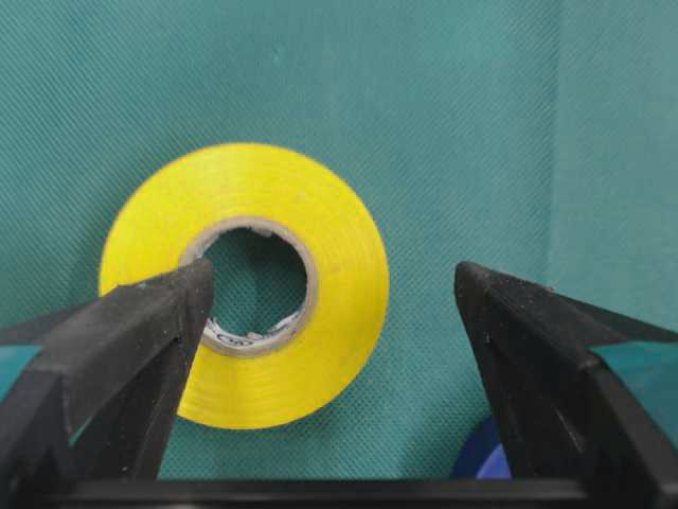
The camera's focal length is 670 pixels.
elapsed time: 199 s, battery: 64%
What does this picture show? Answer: A roll of yellow tape lies on a teal cloth between two dark gripper fingers, with part of a blue object near the bottom edge.
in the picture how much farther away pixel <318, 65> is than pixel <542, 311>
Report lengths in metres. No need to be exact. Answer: 0.09 m.
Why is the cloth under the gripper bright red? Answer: It isn't red; it's teal green.
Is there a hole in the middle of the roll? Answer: Yes, there is.
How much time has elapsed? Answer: 199 seconds
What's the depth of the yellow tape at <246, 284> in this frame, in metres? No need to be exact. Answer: 0.20 m.
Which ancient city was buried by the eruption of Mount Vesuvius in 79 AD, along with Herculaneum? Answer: The city was Pompeii.
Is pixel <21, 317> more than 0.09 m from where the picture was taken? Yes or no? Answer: Yes.
